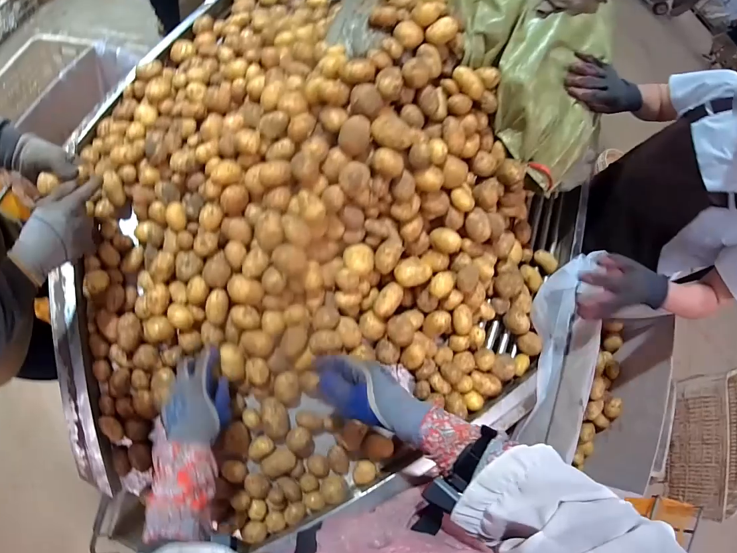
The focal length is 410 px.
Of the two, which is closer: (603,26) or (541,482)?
(541,482)

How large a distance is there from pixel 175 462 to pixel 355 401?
8.90 inches

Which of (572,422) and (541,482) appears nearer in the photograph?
(541,482)

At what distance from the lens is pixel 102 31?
1.619m

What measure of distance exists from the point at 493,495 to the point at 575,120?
0.595m

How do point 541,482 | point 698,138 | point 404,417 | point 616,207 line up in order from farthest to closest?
point 616,207
point 698,138
point 404,417
point 541,482

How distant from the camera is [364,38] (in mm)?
596

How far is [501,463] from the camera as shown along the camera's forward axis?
1.225ft

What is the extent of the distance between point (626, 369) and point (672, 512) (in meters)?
0.561

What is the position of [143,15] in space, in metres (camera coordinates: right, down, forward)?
(-1.185, -1.481, 1.648)

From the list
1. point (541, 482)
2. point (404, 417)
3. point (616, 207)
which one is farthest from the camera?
point (616, 207)

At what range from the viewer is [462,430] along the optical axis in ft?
1.386

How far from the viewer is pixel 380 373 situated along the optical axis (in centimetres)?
49.0

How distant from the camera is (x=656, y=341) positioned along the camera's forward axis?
0.892 m

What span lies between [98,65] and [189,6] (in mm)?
331

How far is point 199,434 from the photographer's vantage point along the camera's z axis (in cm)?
43.2

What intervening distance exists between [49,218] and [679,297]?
0.998 metres

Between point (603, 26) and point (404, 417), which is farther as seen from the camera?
point (603, 26)

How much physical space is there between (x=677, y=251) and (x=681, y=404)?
0.827m

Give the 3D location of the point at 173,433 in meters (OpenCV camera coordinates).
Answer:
(-0.239, 0.190, 0.433)

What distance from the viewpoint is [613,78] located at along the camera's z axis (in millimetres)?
576

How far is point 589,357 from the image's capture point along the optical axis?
24.75 inches

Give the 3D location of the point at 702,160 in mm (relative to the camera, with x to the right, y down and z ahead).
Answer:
(625, -229, 544)
